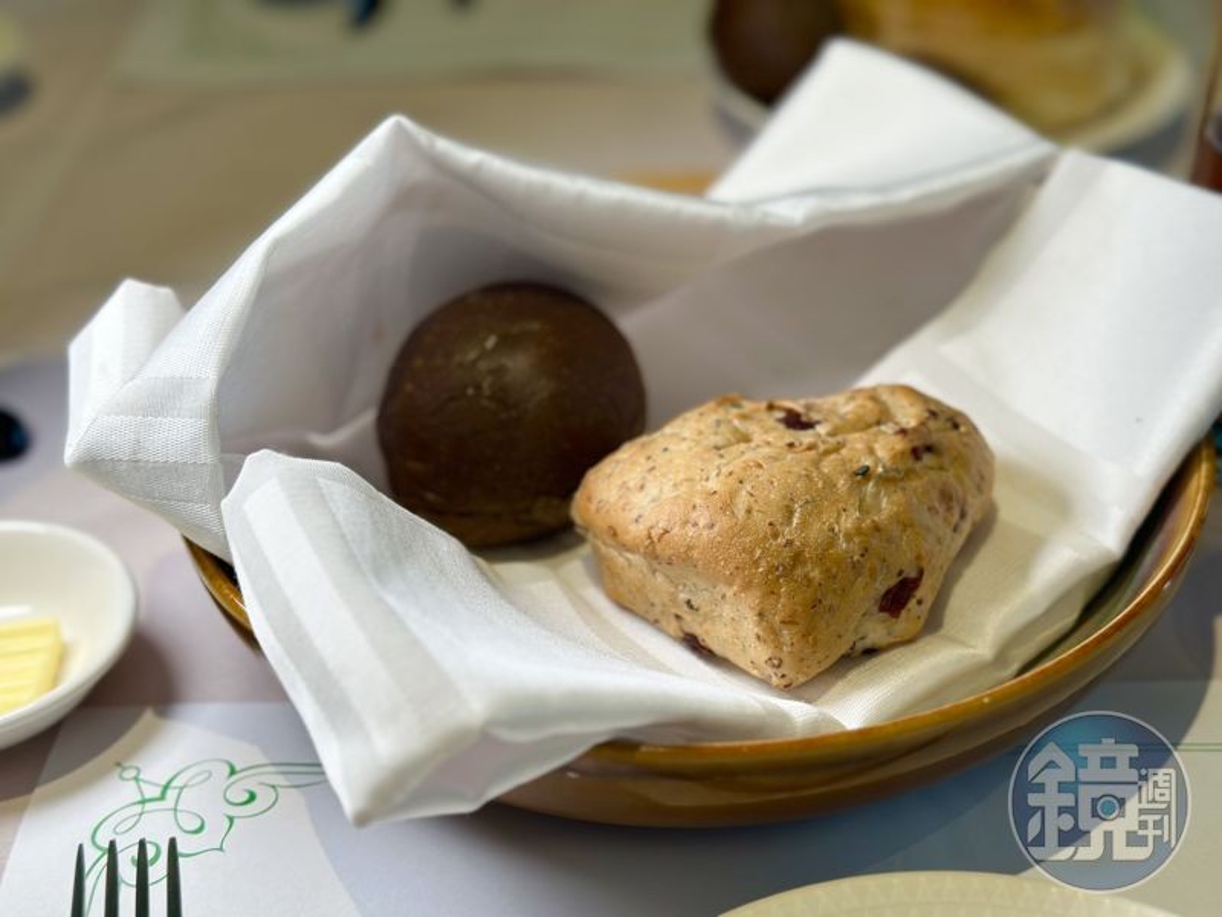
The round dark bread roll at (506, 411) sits 49.4 cm from the camera.
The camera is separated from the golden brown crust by 44.3 cm.
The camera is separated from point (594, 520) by 46.7 cm.
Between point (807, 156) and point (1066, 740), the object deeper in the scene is point (807, 156).
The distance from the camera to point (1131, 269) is 51.4 cm.
